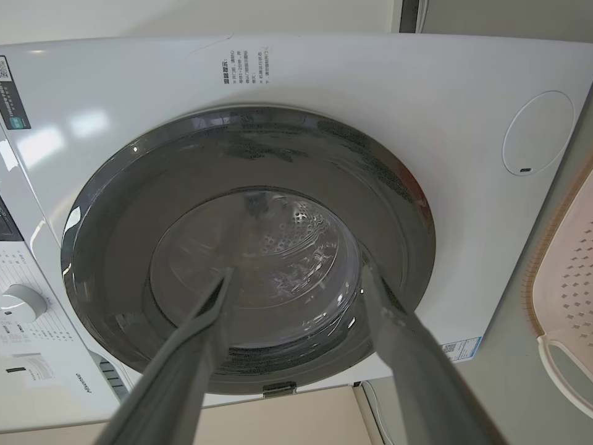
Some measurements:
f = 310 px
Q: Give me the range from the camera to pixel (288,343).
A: About 490 mm.
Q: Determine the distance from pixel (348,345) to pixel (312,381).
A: roughly 98 mm
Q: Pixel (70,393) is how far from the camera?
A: Maybe 501 mm.
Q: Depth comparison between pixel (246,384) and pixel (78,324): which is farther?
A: Pixel (246,384).
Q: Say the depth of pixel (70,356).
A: Its depth is about 451 mm.
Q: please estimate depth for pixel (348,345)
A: Roughly 473 mm.
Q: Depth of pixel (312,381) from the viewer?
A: 506 mm from the camera.
